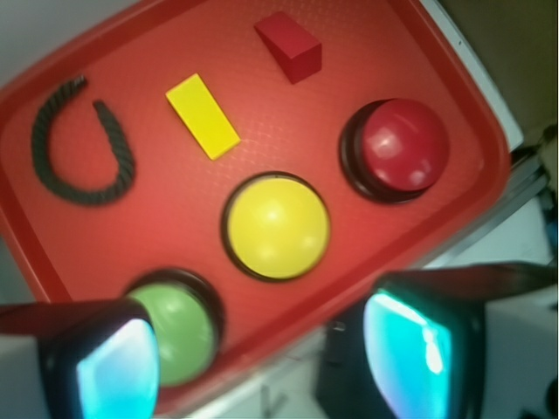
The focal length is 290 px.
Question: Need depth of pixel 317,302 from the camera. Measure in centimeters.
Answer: 23.6 cm

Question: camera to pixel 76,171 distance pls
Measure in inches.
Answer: 9.1 in

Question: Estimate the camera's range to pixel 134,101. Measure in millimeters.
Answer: 236 mm

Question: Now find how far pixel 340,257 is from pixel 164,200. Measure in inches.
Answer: 6.1 in

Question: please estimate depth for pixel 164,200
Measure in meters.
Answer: 0.235 m

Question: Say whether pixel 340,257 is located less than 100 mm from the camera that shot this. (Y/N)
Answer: N

